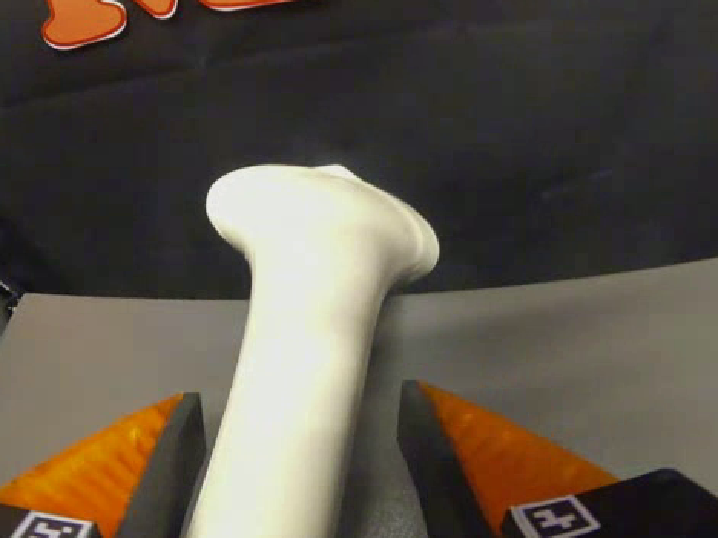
Has the plain grey table near x=680, y=364 got more than 100 millimeters of space between it and the camera?
Yes.
In this picture, how far from the camera is the white garment steamer near x=289, y=394 in millimeters? No need to be exact. Just the number.
146
Is the gap between the camera and the spot at pixel x=166, y=213 smaller than 2000 millimeters?
Yes.
Estimate, in the real 3D scene, the distance from the plain grey table near x=680, y=364 to the white garment steamer near x=289, y=394. Answer in millimeters. No need to be exact. Just the number.
178
From the camera's point of view, is the spot at pixel x=526, y=172 more than 330 millimeters away?
Yes.
What depth does the camera see the spot at pixel x=260, y=2 at in millimeters? No need to be exact. Just the number.
533
